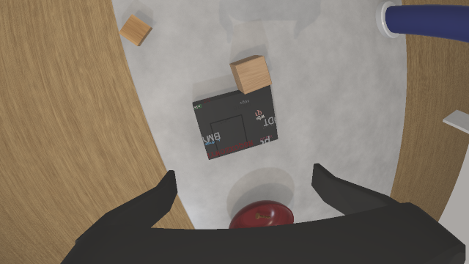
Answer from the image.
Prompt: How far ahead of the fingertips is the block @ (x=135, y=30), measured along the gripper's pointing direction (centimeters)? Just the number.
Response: 17.8

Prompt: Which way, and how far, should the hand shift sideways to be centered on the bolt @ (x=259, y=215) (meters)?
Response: right: 0.058

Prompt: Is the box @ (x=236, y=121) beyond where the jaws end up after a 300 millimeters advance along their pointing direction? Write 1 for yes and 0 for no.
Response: 0

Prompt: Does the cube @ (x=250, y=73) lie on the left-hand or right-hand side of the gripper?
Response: right

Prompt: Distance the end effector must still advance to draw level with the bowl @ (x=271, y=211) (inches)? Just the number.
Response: 11.5

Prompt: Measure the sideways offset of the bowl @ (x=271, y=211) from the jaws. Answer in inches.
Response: right: 3.5

